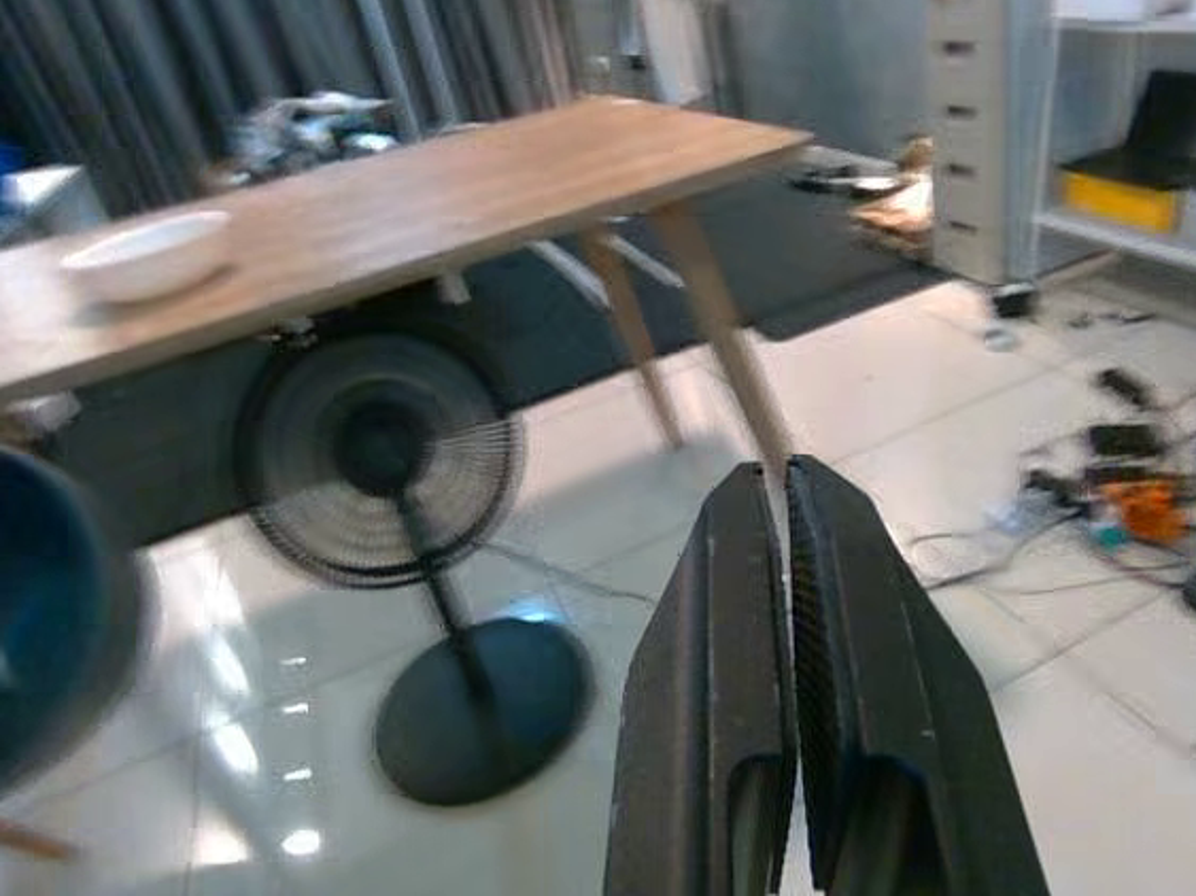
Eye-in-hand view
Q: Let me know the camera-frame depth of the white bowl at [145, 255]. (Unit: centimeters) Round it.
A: around 81 cm
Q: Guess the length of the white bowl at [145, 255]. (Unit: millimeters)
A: around 150 mm
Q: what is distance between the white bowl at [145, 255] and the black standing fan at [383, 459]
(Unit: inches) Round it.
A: around 12 in
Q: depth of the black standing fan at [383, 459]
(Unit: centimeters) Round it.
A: around 96 cm
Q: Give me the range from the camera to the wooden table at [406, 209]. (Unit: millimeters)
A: around 888 mm
